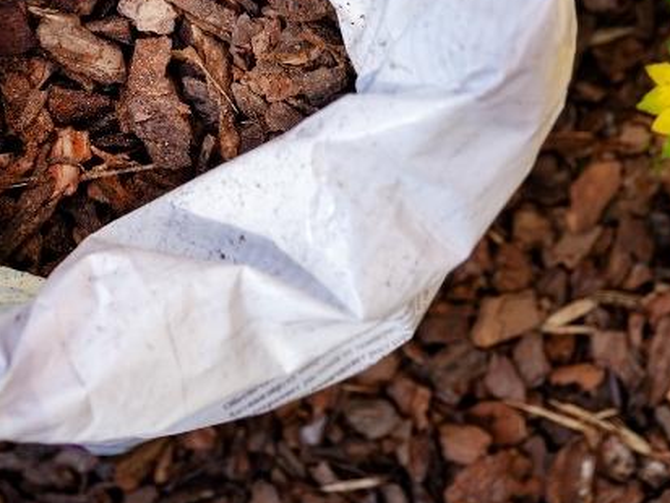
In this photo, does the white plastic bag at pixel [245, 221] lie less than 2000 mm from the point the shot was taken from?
Yes
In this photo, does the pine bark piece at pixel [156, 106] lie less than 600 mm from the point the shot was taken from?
No
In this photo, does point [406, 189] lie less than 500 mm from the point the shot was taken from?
No
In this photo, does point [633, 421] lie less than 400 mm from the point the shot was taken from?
No
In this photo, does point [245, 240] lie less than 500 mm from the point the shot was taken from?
No
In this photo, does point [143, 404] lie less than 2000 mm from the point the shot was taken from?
Yes
